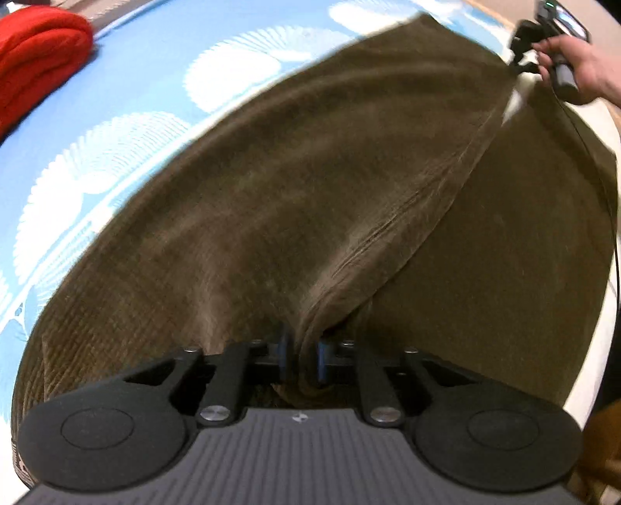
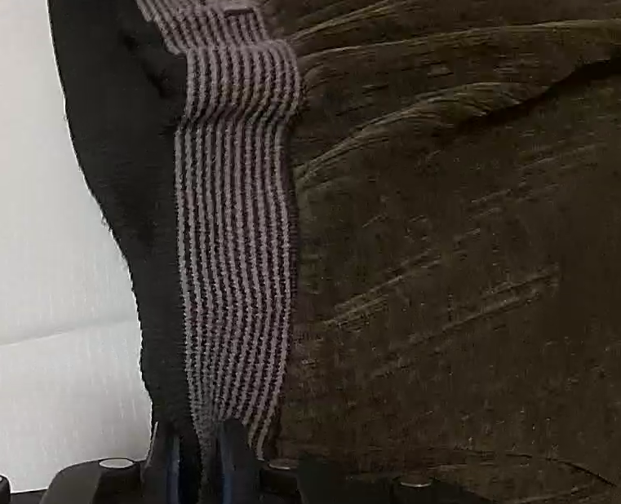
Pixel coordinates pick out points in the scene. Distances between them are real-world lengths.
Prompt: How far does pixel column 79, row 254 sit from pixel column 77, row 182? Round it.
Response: 3 cm.

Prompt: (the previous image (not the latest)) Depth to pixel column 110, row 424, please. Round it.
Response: 5 cm.

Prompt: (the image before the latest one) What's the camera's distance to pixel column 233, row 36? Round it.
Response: 40 cm.

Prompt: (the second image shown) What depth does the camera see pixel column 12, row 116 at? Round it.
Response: 22 cm.

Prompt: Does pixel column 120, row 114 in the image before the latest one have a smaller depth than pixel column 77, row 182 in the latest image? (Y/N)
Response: N.

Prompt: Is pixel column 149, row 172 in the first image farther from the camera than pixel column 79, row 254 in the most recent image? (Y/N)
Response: Y.

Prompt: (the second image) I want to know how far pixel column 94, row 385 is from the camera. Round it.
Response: 20 cm.

